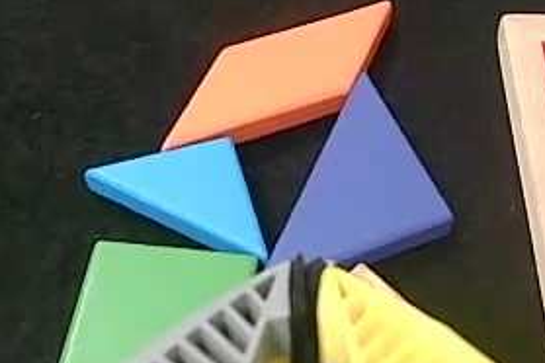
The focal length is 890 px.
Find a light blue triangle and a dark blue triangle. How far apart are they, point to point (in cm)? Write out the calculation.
Light blue triangle: pixel (184, 194), depth ≈ 19.1 cm
Dark blue triangle: pixel (366, 180), depth ≈ 19.7 cm
Gap in the image plane ≈ 3.9 cm
Depth gap = 19.7 - 19.1 = 0.6 cm
Straight-line distance = √(gap in the image plane² + depth gap²) = √(3.9² + 0.6²) = 3.9 cm
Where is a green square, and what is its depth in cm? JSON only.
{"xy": [137, 307], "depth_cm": 17.5}
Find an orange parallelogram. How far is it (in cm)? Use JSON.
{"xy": [282, 73], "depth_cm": 21.4}
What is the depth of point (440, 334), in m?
0.11
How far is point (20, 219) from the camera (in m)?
0.19
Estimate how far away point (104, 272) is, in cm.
17.9
